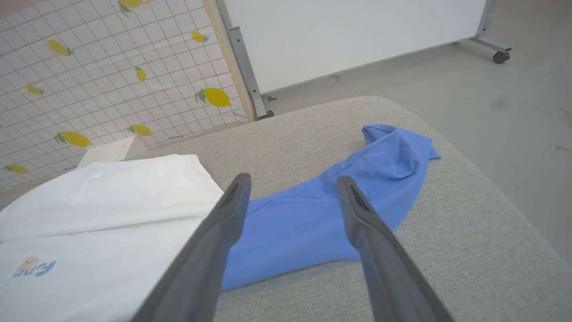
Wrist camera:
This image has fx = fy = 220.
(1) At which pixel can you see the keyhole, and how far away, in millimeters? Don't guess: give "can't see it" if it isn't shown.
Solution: can't see it
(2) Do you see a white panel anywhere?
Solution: yes
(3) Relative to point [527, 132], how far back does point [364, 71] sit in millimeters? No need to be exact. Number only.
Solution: 424
